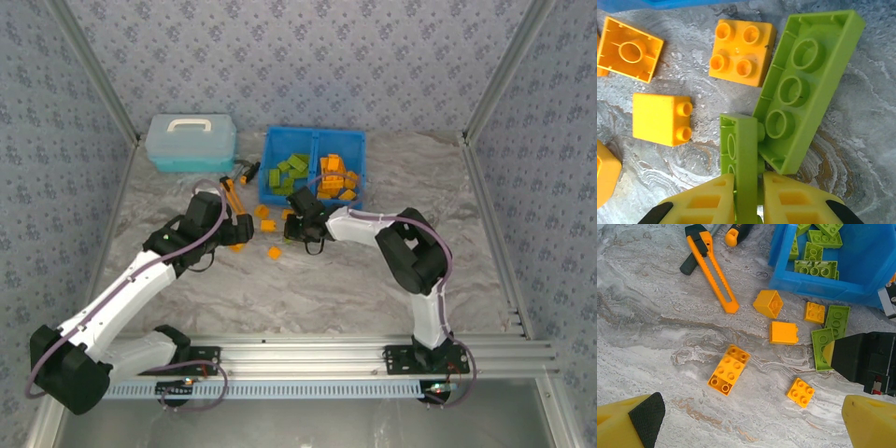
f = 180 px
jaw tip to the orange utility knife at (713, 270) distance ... 9.6 inches
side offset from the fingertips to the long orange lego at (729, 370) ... 1.1 inches left
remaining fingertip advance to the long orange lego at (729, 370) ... 5.2 inches
